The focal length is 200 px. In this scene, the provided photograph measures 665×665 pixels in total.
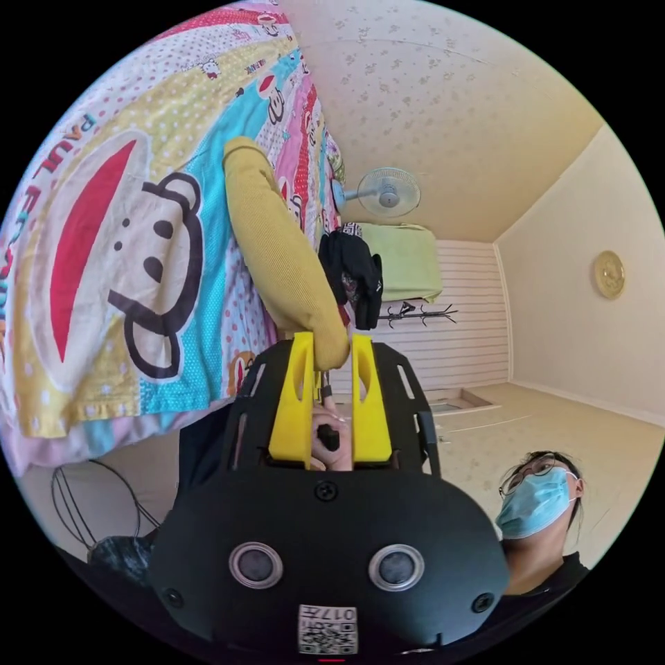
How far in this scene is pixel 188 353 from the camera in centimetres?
16.8

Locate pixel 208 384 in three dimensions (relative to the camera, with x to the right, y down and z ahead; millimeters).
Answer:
(-142, 48, 190)

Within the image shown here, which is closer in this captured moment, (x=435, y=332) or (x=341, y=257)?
(x=341, y=257)

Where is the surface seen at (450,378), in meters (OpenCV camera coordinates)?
(1.709, 0.560, 2.580)

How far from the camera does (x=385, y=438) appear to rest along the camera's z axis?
67 mm

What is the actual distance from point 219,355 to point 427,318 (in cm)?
276.8

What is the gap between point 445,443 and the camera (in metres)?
1.272

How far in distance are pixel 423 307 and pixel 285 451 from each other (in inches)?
109.00

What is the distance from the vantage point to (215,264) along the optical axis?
0.720ft

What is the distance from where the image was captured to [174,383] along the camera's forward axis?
0.148 m

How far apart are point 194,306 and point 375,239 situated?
2.568m

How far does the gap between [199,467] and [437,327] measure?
113.87 inches

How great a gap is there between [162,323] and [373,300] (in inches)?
36.11

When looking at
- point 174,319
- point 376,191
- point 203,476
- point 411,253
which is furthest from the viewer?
point 411,253

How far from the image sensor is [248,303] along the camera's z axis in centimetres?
29.1

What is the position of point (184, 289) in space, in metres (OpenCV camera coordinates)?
(-0.161, -0.055, 0.170)

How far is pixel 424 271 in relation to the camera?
2.316 metres

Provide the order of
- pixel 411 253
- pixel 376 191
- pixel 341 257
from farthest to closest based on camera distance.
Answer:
pixel 411 253, pixel 376 191, pixel 341 257

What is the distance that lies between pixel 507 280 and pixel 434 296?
1399 mm

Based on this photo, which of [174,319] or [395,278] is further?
[395,278]

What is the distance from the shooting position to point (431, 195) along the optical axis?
166.8 cm

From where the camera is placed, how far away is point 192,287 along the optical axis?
18.1 cm

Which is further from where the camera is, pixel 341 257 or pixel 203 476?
pixel 341 257
